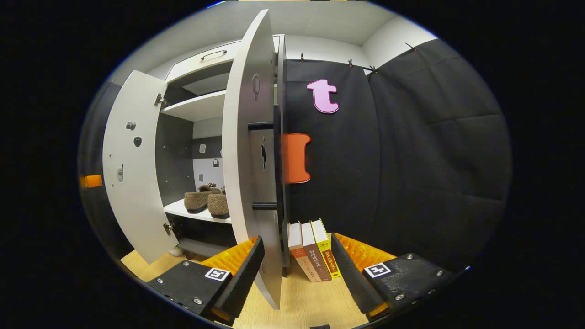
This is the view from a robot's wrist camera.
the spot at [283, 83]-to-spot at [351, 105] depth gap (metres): 0.470
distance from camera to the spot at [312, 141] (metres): 0.840
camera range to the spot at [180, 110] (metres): 0.445
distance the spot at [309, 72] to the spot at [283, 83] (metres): 0.651
